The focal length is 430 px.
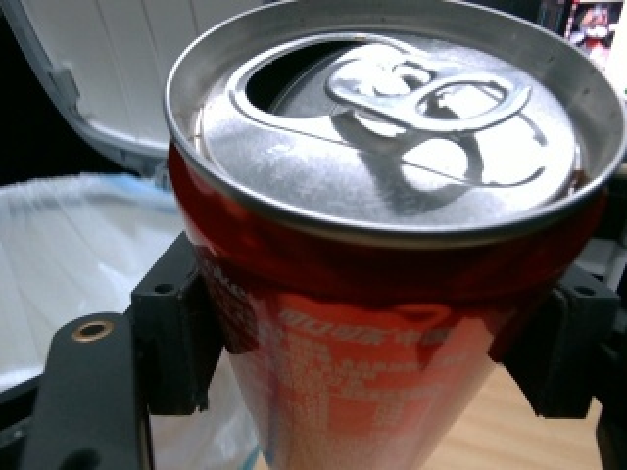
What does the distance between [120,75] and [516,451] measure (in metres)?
0.460

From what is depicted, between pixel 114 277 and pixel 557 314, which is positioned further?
pixel 114 277

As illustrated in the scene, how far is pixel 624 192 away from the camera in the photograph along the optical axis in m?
1.500

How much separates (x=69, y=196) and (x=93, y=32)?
113mm

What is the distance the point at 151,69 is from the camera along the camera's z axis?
272 mm

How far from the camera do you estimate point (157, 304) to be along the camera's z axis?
73mm

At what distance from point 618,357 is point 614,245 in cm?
184.3

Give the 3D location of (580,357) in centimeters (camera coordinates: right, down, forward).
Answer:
(4.7, 2.1, 7.4)

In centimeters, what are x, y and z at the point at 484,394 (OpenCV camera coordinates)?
(18.8, 17.5, 46.3)

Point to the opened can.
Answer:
[392, 155]

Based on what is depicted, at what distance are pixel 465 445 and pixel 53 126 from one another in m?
1.008

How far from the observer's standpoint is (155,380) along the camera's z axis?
0.250 feet

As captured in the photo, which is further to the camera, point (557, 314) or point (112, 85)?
point (112, 85)

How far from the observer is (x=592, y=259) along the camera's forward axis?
1663 millimetres

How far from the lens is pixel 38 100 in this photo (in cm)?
92.8

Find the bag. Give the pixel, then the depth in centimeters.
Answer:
(10,255), 28.4 centimeters

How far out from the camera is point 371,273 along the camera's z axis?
54mm

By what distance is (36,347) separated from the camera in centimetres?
30.1

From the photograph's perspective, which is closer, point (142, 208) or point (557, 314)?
point (557, 314)
